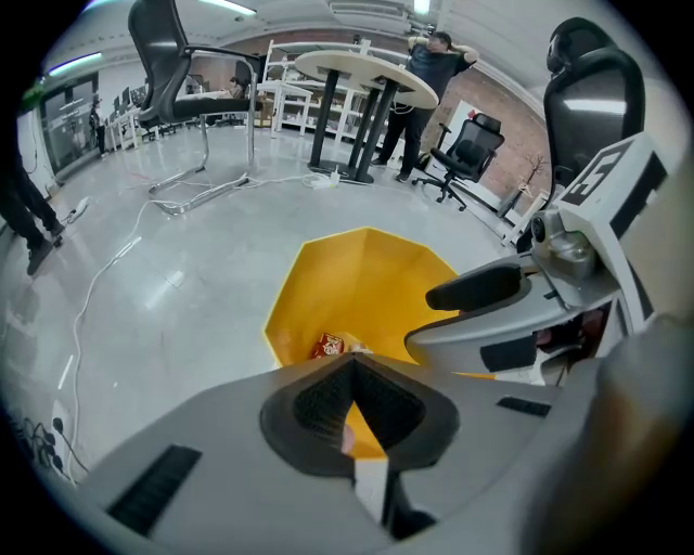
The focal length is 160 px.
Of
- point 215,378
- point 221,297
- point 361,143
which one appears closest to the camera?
point 215,378

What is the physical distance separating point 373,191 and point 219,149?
1.61 meters

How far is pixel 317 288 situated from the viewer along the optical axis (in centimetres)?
21.7

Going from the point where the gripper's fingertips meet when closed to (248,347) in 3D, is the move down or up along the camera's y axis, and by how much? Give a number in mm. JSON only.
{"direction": "down", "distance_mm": 111}

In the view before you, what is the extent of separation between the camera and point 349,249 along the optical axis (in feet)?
0.69

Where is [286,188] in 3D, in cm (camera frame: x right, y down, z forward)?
(-34.7, -48.8, 82.3)

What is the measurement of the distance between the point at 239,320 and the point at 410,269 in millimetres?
396

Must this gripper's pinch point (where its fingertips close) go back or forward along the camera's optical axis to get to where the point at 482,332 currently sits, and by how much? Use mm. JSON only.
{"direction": "back", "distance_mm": 44}

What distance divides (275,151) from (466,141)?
83.74 inches

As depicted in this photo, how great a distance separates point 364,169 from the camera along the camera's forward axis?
1082 millimetres

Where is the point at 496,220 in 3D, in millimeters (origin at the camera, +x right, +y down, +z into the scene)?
(2840, -1049, 2438)

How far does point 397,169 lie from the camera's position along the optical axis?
2.04 m

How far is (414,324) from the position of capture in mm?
259

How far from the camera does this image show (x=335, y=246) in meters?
0.19

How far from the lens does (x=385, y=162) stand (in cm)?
173.9

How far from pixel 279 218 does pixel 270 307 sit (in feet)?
1.34

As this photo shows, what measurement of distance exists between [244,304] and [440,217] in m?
1.44

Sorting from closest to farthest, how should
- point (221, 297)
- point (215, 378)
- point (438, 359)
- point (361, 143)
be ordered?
point (438, 359) < point (215, 378) < point (221, 297) < point (361, 143)

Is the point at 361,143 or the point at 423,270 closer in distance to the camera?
the point at 423,270

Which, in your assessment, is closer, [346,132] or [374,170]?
[374,170]

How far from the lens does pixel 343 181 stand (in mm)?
1088

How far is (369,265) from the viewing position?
0.25m

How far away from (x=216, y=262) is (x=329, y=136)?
3725 mm

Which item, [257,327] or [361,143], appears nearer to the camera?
[257,327]

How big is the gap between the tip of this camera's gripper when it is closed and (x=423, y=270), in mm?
165

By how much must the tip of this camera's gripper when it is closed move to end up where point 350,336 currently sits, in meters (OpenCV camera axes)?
(-0.003, 0.097, 0.273)

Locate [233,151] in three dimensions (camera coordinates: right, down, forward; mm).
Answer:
(-1080, -1164, 1126)
